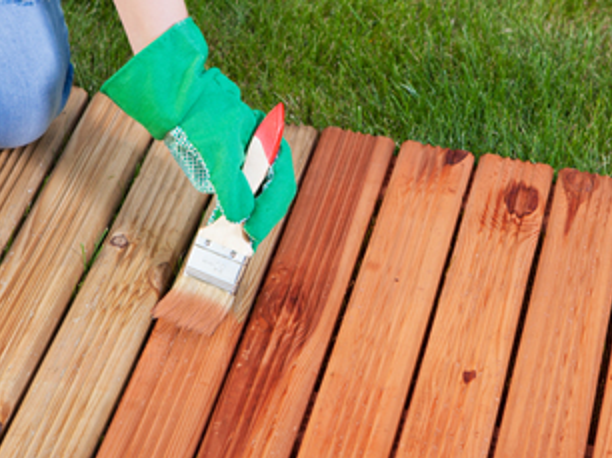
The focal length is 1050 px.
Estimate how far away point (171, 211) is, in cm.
103.6
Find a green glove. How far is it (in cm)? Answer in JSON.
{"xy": [203, 127], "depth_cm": 91.2}
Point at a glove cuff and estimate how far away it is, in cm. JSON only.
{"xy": [163, 79], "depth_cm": 89.7}
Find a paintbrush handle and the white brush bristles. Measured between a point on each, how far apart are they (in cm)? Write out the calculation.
Paintbrush handle: pixel (265, 149), depth ≈ 92.4 cm
White brush bristles: pixel (195, 305), depth ≈ 96.0 cm
Offset across the image ≈ 15.5 cm
Depth offset = 96.0 − 92.4 = 3.6 cm
Straight-line distance = √(offset across the image² + depth offset²) = √(15.5² + 3.6²) = 15.9 cm
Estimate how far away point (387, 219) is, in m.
1.015
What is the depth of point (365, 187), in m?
1.041
